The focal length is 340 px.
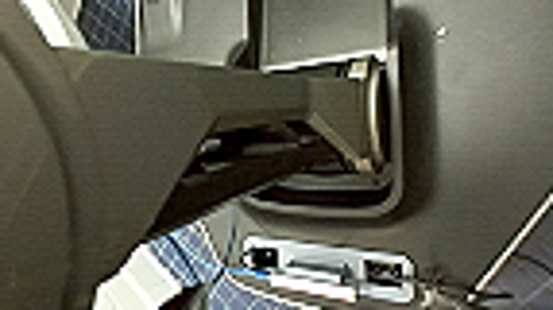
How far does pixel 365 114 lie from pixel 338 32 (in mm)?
170

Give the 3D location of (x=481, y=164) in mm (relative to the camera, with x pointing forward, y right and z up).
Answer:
(356, 209, -10)

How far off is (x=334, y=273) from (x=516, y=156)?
0.226 metres

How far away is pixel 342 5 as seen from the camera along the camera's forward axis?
0.446 metres

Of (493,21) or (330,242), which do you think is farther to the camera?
(330,242)

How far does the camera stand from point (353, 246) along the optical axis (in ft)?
1.375

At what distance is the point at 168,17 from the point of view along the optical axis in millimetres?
547

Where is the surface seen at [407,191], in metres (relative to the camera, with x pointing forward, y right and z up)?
(0.390, 0.148, -0.042)

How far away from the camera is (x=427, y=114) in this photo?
379 millimetres

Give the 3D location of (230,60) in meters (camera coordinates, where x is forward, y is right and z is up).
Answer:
(0.464, -0.065, 0.131)

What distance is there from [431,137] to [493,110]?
0.062 m

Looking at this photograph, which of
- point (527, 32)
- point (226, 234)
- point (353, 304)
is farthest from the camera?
point (226, 234)

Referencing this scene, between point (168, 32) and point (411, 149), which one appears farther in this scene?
point (168, 32)

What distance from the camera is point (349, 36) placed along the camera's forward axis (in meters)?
0.437

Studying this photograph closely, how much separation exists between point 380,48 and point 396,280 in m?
0.275

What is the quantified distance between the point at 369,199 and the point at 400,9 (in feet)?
0.720

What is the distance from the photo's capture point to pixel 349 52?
436 millimetres

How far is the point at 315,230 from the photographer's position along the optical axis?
0.440 m

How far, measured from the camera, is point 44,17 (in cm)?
52.7

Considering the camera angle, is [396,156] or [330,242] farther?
[330,242]

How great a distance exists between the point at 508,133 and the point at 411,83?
0.347 ft

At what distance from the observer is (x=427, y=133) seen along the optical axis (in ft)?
1.244

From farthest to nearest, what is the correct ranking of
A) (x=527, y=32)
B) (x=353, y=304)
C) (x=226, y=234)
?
1. (x=226, y=234)
2. (x=353, y=304)
3. (x=527, y=32)
